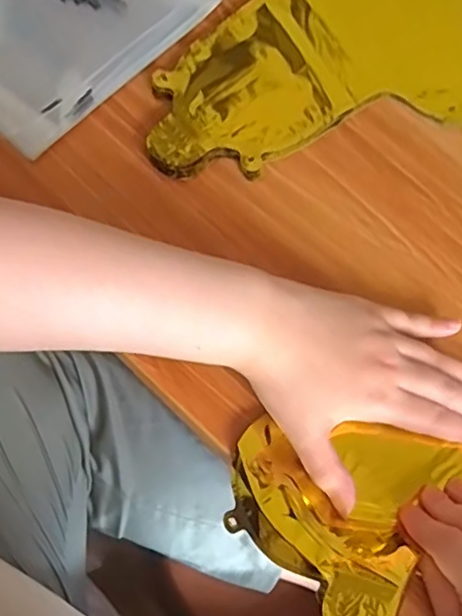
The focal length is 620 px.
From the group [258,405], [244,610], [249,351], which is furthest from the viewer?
[244,610]

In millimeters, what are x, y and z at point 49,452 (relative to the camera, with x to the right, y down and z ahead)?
(-164, 132, 535)

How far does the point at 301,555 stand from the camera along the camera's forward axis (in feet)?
1.13

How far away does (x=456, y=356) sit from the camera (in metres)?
0.41

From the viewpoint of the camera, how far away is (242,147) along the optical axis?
18.56 inches

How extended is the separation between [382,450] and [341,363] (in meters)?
0.07

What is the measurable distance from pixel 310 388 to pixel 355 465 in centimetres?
6.6

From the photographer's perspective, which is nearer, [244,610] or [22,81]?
[22,81]

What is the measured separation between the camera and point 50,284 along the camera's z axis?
312mm

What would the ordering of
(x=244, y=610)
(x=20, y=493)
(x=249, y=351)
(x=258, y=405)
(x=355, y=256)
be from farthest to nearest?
(x=244, y=610)
(x=20, y=493)
(x=355, y=256)
(x=258, y=405)
(x=249, y=351)

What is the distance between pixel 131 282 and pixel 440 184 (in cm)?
26.0

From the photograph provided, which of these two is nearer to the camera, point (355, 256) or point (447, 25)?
point (355, 256)

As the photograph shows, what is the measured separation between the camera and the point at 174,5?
1.684 feet

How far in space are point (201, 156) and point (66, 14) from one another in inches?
6.11

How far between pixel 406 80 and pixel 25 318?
1.126 feet

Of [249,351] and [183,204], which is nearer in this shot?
[249,351]

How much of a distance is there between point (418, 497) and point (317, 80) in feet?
1.02

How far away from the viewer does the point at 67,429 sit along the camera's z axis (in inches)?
21.27

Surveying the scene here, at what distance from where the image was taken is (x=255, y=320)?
34.6 cm

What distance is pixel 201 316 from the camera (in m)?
0.34

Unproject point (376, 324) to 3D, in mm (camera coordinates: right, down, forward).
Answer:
(89, 13, 389)

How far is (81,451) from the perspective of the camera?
543 millimetres

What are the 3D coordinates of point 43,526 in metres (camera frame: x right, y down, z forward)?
(-0.171, 0.199, 0.527)
